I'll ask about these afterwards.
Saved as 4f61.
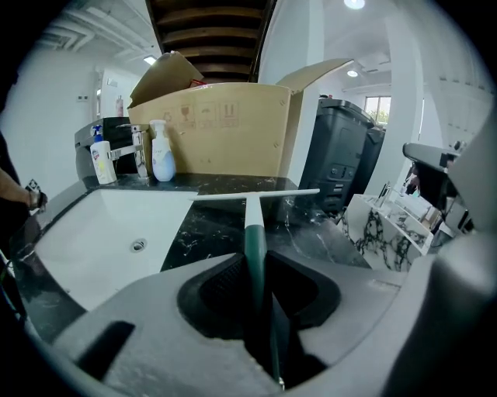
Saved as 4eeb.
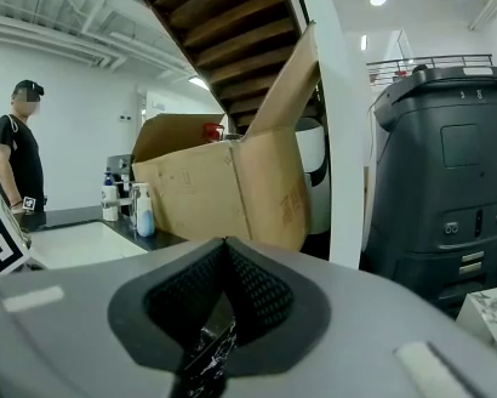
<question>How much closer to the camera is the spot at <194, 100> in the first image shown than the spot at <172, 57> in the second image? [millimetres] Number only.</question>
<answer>1684</answer>
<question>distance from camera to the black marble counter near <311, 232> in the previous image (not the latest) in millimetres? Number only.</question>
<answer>188</answer>
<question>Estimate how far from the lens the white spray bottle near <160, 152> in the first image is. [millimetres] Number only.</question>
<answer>259</answer>
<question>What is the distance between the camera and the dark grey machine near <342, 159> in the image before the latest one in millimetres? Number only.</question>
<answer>717</answer>
